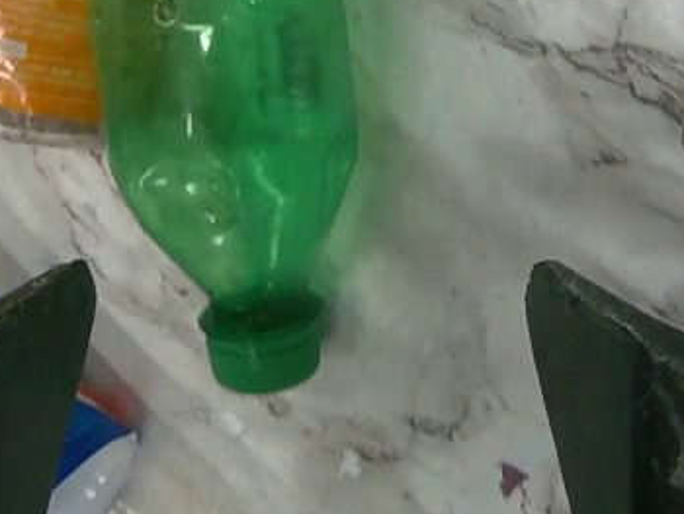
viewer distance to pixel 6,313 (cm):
12
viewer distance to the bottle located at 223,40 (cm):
16
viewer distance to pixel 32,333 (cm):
12
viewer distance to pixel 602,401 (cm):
11
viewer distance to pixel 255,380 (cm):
20
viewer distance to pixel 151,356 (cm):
25
